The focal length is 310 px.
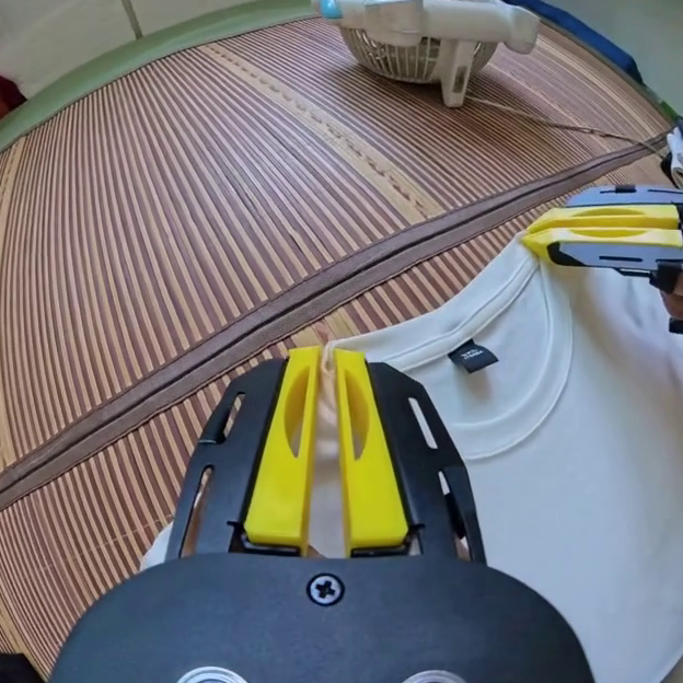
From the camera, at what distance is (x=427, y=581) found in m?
0.045

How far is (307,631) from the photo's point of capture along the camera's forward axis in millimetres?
37

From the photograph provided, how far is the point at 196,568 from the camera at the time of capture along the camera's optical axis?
0.044 metres

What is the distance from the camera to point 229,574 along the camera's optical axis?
0.044 metres

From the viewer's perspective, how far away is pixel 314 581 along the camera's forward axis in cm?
4.6

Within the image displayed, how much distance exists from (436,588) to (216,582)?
0.132ft

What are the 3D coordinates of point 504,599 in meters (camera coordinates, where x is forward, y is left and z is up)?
(0.041, -0.032, -0.048)

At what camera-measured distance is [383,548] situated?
0.060 metres

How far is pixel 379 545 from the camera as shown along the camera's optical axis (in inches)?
2.37

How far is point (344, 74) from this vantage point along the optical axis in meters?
0.357

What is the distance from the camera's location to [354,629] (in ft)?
0.125

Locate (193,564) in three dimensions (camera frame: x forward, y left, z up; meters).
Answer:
(0.045, 0.027, -0.042)

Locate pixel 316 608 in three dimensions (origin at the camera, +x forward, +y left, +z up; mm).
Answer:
(41, 3, -45)
